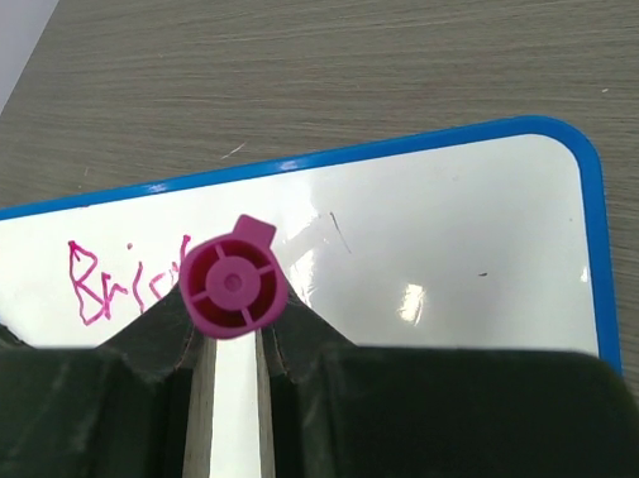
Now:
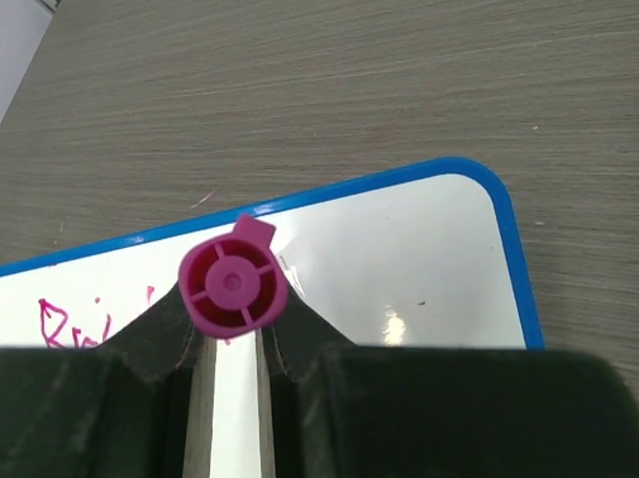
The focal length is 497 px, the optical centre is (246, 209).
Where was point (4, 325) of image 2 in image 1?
[31, 265]
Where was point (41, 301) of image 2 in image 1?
[70, 243]
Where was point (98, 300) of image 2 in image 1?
[130, 246]
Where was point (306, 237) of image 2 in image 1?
[359, 191]
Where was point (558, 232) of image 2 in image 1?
[622, 205]
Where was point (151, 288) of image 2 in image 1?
[187, 238]
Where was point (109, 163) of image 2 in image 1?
[137, 108]
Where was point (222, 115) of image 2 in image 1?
[258, 63]
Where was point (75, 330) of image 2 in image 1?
[104, 275]
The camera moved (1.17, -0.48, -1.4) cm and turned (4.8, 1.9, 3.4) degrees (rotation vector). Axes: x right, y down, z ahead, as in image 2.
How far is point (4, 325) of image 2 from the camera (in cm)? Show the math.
Match in image 1: (31, 265)
Lens distortion: small
Without the rotation = (31, 265) rotated by (-4.8, -1.9, -3.4) degrees = (13, 322)
Disparity in x = 13 - 4 = 9 px, too small to triangulate
Depth by eye ≈ 26.5 cm
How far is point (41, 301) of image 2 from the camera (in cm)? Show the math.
Match in image 1: (70, 243)
Lens distortion: small
Without the rotation = (70, 243) rotated by (-4.8, -1.9, -3.4) degrees = (53, 297)
Disparity in x = 53 - 41 = 12 px
Pixels from centre = 53 - 246 = -193 px
Depth = (focal length * move right - pixels from centre * move ahead) / disparity = (497 * 1.17 - (-193) * (-1.4)) / 12 = (581.49 - 270.2) / 12 = 311.29 / 12 = 25.9 cm
